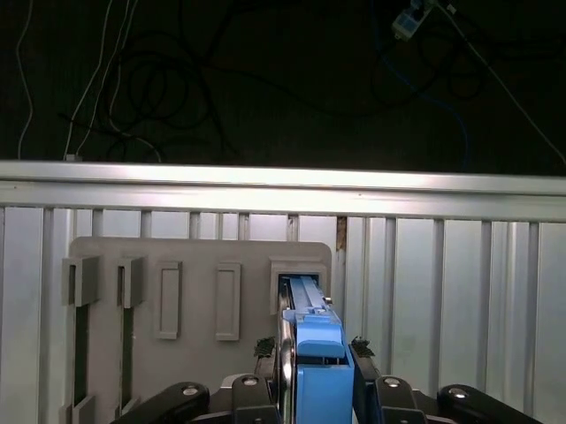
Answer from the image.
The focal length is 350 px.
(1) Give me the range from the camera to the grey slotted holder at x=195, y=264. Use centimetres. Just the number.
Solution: 27.3
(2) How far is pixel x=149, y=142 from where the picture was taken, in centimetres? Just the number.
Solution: 111.5
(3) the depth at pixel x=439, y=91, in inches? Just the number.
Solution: 43.8
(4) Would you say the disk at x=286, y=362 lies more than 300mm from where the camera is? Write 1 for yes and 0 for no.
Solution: 0
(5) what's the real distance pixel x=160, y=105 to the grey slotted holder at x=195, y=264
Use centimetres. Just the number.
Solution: 98.0
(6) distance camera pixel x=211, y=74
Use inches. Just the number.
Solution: 43.6
